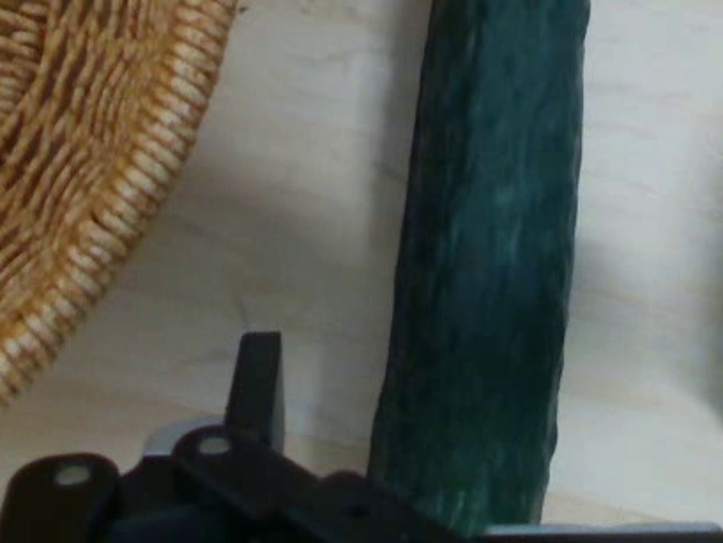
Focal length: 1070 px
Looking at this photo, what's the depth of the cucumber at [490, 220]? 22.0 centimetres
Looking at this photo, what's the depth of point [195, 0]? 17.6 centimetres
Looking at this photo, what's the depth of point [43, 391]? 24.8 centimetres
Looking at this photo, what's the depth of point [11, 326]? 17.4 centimetres
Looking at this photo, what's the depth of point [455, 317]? 22.0 centimetres
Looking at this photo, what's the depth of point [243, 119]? 25.2 centimetres
